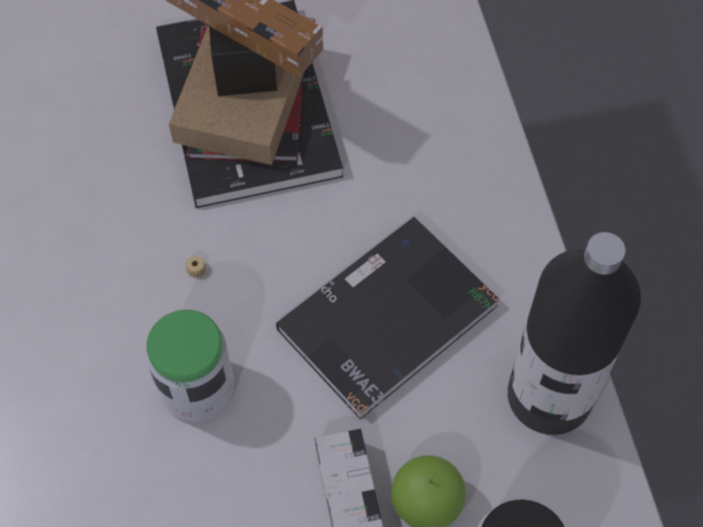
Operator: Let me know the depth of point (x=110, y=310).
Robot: Roughly 129 cm
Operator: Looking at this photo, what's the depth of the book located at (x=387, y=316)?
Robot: Roughly 127 cm
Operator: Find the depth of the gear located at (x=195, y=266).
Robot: Roughly 130 cm
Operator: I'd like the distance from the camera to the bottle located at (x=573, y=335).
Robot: Roughly 102 cm
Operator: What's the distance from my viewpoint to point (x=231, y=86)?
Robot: Roughly 132 cm
